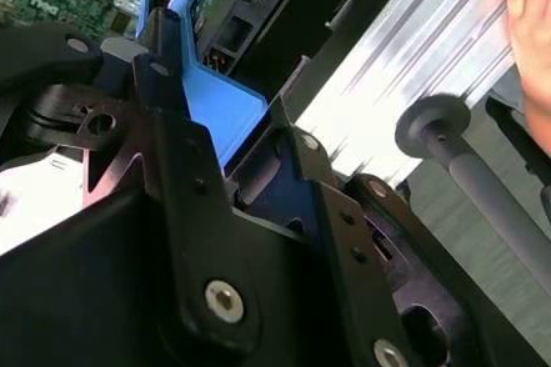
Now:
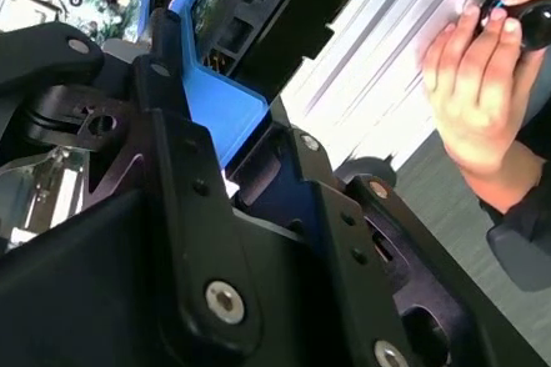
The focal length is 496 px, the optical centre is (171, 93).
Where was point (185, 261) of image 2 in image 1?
on the gripper
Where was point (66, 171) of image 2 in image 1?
hidden
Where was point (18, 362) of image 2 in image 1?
on the gripper
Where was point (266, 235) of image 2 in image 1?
on the gripper
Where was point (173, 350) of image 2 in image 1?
on the gripper
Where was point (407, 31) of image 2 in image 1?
out of view
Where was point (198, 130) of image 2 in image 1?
on the gripper
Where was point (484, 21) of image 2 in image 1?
out of view
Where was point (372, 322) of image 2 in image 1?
on the gripper
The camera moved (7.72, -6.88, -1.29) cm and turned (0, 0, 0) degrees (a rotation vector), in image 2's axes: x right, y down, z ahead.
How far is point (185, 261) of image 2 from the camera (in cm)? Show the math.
Match in image 1: it moves with the camera, so can't triangulate
Depth ~ 6.8 cm
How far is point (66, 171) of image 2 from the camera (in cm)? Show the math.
Match in image 1: hidden, so can't triangulate
Depth ~ 49.5 cm
